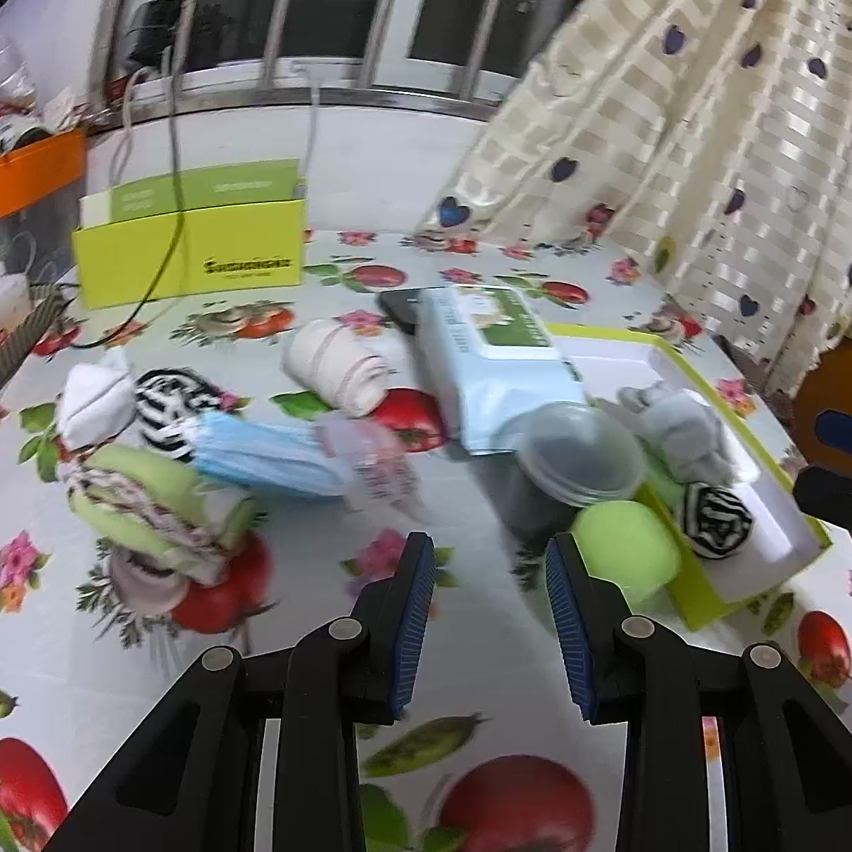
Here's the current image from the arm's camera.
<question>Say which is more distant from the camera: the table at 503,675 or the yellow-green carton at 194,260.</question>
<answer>yellow-green carton</answer>
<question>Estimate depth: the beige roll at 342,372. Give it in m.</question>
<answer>0.259</answer>
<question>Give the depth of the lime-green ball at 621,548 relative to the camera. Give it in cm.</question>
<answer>17.5</answer>
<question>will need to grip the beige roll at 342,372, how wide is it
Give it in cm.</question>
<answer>4.7</answer>
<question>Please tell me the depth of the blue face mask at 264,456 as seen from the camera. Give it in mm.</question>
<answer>187</answer>
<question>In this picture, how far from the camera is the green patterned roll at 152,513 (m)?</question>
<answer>0.154</answer>
